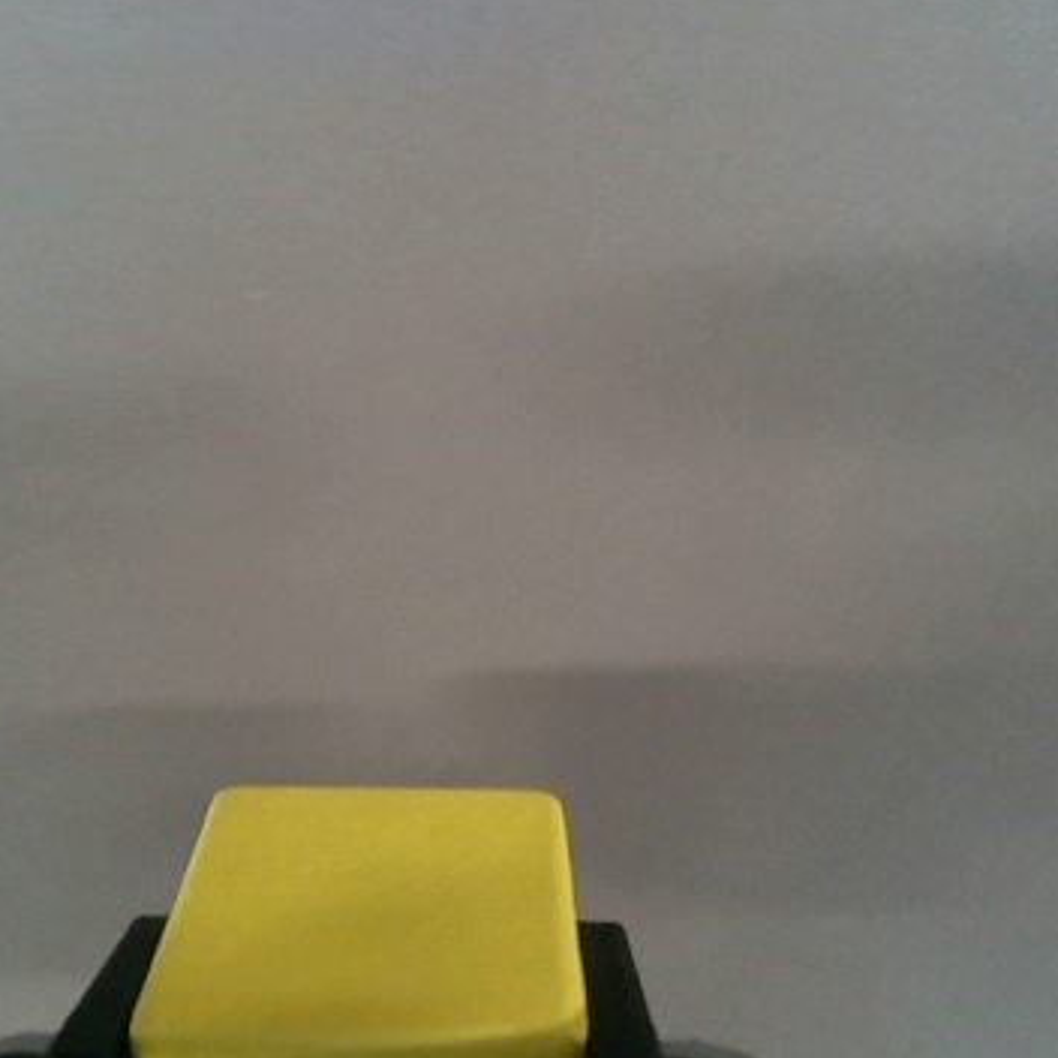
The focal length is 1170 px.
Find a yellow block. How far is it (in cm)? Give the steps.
Pixel: (365, 1002)
Endpoints: (133, 1033), (584, 1033)
Size in the image = 584 - 133 = 451 px
True size ≈ 4.6 cm
Depth = focal length × true size / size in the image = 1170 × 4.6 / 451 = 11.9 cm
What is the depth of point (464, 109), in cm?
19.5
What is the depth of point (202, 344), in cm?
20.8
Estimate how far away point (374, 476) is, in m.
0.216
